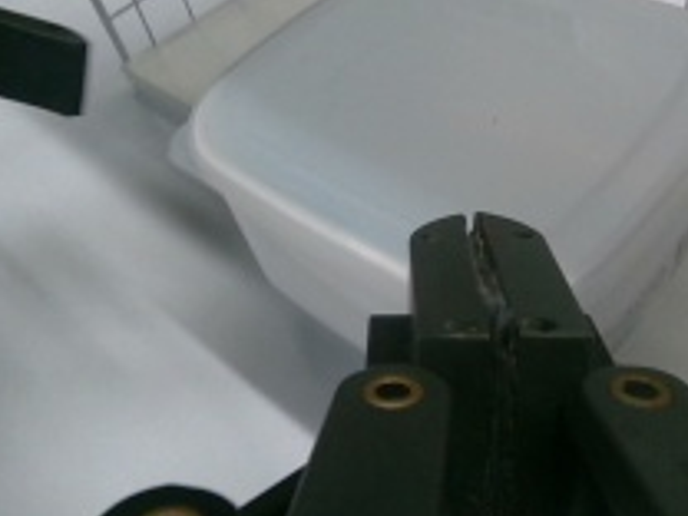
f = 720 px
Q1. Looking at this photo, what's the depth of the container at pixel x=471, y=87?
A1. The distance from the camera to the container at pixel x=471, y=87 is 18.2 cm.

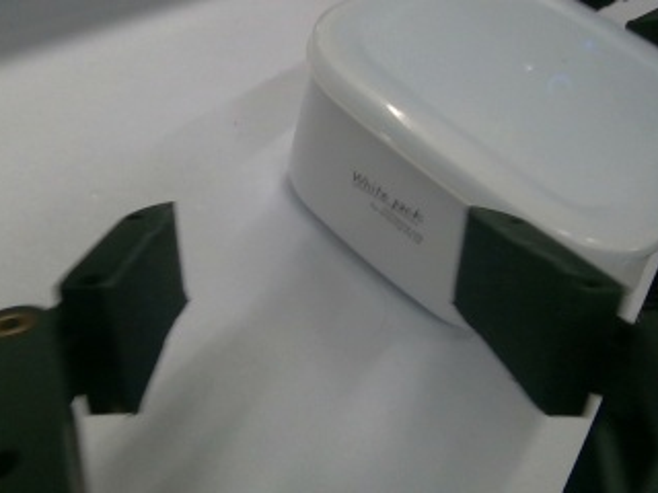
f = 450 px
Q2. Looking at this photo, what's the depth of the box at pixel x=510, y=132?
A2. The distance from the camera to the box at pixel x=510, y=132 is 13.7 cm.

